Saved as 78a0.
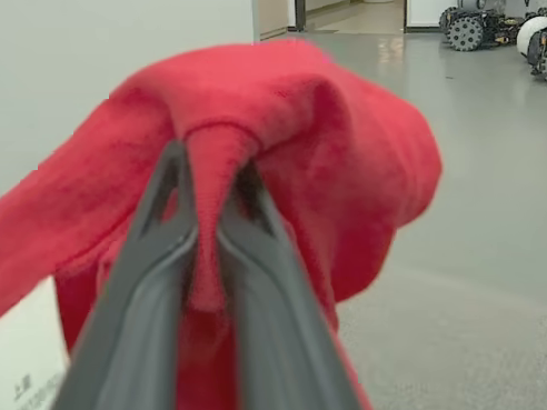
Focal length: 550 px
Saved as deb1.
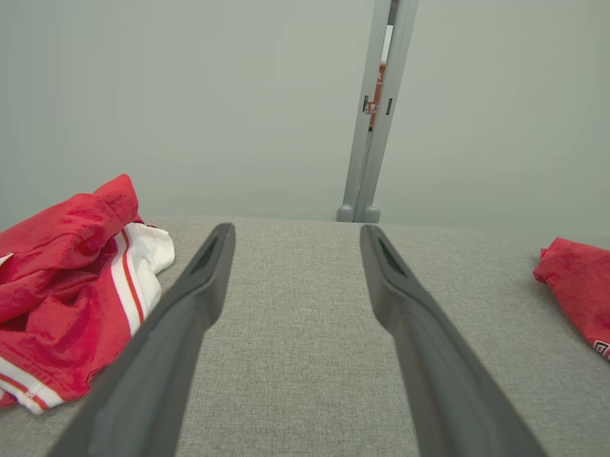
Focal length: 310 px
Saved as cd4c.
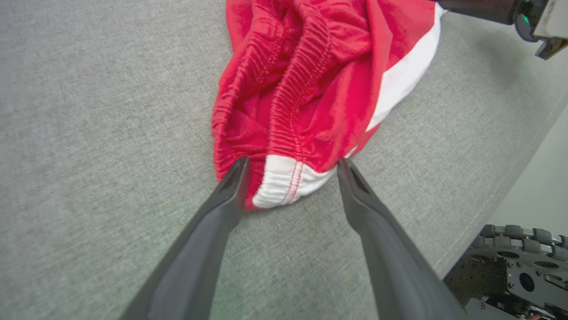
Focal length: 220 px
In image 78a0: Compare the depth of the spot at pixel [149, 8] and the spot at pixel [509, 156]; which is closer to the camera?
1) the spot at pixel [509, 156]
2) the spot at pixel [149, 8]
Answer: 2
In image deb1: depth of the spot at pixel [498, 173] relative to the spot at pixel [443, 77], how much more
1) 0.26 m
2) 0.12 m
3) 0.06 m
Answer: 2
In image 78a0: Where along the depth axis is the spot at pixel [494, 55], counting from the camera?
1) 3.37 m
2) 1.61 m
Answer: 1
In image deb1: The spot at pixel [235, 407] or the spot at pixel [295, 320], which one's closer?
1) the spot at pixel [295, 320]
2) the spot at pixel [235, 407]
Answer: 2
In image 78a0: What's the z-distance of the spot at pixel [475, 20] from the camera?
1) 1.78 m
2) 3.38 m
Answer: 2
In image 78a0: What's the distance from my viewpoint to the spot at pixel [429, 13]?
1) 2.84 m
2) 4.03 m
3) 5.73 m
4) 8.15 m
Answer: 2
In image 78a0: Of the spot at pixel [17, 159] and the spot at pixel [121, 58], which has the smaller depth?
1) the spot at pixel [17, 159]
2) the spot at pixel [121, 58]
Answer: 1
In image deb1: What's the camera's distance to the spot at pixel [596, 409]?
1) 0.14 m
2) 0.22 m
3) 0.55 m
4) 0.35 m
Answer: 2
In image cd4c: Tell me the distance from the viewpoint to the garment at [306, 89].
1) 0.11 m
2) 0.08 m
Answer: 1
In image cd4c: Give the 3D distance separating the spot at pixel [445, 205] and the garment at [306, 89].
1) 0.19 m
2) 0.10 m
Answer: 2
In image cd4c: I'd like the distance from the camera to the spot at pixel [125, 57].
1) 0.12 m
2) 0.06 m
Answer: 1
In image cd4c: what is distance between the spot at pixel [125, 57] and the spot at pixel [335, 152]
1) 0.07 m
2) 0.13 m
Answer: 2
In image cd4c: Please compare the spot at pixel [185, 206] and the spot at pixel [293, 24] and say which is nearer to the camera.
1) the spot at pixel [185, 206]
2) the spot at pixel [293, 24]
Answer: 1
